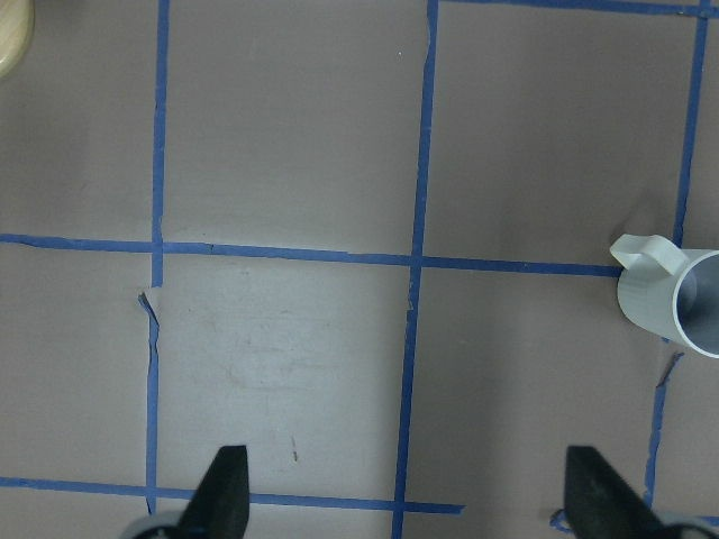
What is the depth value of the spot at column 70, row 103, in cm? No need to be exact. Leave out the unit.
47
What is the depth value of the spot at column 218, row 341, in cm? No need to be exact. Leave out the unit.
49
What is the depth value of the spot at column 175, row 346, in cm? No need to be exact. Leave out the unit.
49
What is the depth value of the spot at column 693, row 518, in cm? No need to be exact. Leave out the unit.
51
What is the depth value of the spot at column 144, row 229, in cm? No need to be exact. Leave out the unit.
48
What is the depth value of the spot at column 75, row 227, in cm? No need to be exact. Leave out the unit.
48
